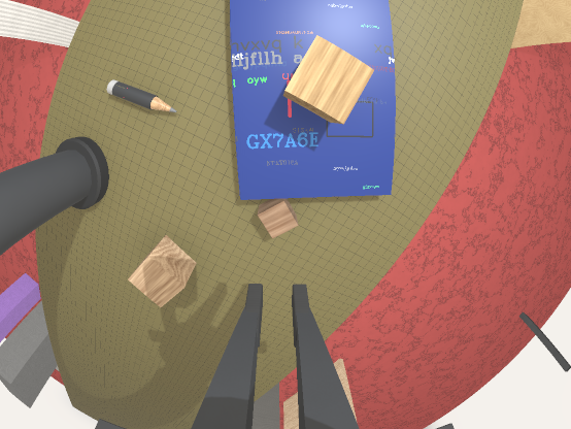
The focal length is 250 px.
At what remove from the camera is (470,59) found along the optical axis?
20.7 centimetres

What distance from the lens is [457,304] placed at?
158.2 cm

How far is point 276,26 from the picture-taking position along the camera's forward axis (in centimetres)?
18.2

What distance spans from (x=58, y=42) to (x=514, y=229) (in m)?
3.125

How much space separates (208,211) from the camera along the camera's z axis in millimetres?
269

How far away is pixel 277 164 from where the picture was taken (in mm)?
231

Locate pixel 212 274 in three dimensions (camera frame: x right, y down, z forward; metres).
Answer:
(-0.090, 0.076, 0.301)

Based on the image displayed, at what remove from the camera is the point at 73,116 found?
21.6cm

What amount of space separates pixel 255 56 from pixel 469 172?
1488mm

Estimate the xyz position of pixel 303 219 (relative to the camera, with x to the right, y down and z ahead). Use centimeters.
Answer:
(2.0, 0.5, 27.6)

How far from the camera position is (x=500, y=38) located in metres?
0.191

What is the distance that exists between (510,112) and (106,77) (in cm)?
188.6

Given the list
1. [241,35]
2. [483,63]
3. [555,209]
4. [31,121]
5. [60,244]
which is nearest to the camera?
[241,35]

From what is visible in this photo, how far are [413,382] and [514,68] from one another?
2.852m

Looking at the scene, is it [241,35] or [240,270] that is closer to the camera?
[241,35]

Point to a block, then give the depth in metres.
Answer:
[277, 216], 0.242 metres

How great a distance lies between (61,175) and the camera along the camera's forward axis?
178 mm

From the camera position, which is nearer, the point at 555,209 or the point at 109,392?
the point at 109,392

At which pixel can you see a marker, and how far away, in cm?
[137, 96], 20.3 cm

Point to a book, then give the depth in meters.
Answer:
[289,130], 0.219 meters
